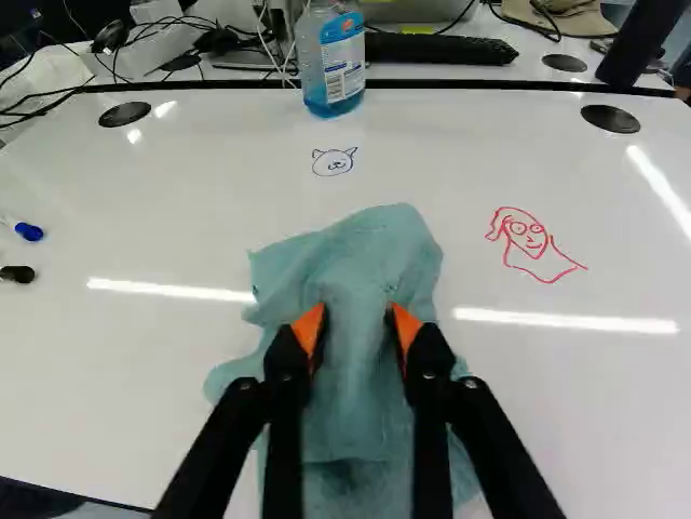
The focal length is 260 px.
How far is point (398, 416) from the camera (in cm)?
14.8
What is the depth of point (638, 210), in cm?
29.0
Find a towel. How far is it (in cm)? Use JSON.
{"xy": [365, 448], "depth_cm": 13.3}
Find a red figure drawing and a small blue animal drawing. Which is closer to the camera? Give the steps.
Red figure drawing: pixel (531, 251), depth ≈ 26.1 cm
Small blue animal drawing: pixel (332, 162), depth ≈ 35.4 cm
Comparison: 26.1 < 35.4
Answer: red figure drawing
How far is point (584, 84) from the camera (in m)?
0.469
